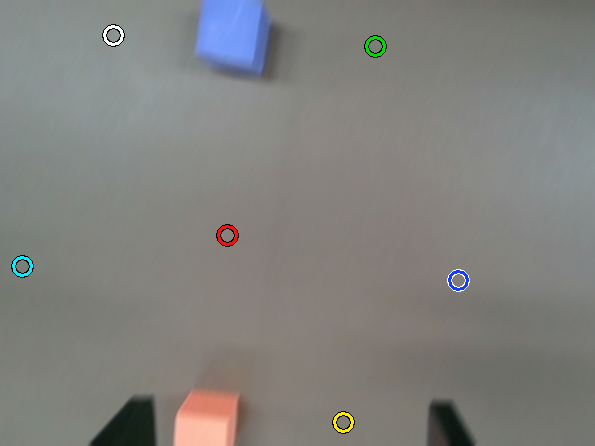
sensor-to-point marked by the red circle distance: 22.0 inches.
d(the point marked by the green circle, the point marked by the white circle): 11.6 inches.
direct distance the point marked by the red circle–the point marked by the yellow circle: 10.9 inches.
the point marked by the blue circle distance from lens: 21.6 inches.
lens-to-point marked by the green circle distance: 20.7 inches.
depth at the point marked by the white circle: 21.4 inches.
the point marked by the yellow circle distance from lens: 22.7 inches.
